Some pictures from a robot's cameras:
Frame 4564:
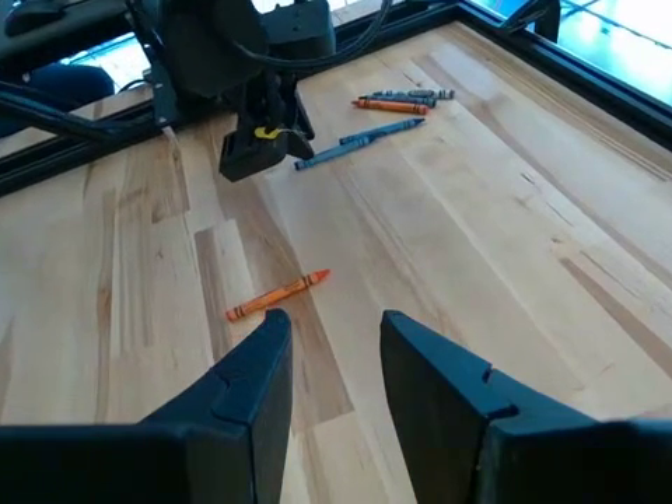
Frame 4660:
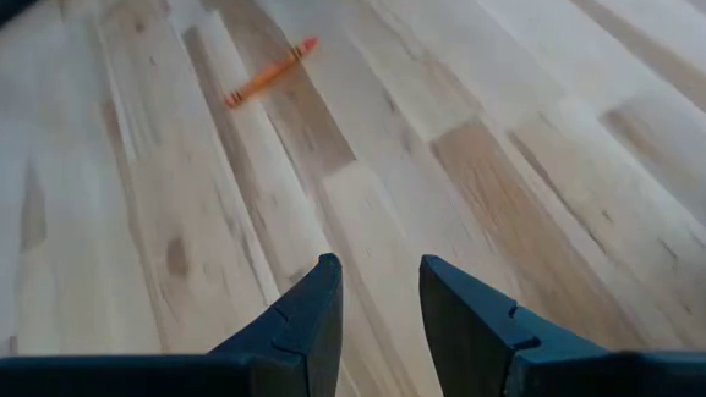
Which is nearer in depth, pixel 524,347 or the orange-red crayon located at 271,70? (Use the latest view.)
pixel 524,347
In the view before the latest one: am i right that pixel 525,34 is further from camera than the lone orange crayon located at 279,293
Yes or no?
yes
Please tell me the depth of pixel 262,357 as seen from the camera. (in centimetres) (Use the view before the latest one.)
7.8 centimetres
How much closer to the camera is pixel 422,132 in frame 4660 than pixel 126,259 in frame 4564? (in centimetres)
17.1 centimetres
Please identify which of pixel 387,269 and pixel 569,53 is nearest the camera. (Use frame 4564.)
pixel 387,269
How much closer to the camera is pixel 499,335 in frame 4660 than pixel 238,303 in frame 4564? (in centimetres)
31.3 centimetres
